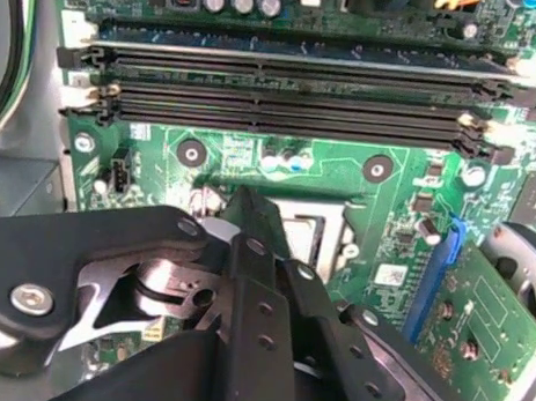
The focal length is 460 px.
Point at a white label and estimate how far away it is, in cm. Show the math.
Pixel: (390, 275)
Edge pixels: (376, 273), (406, 277)
Apparent size = sqrt((406 - 376)^2 + (277 - 273)^2) = 30 px
Actual size ≈ 1.4 cm
Depth = focal length * actual size / apparent size = 460 * 1.4 / 30 = 21.5 cm
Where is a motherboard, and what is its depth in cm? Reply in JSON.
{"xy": [401, 121], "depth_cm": 17.0}
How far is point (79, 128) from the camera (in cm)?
18.3
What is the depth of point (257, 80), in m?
0.168
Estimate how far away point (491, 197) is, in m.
0.189
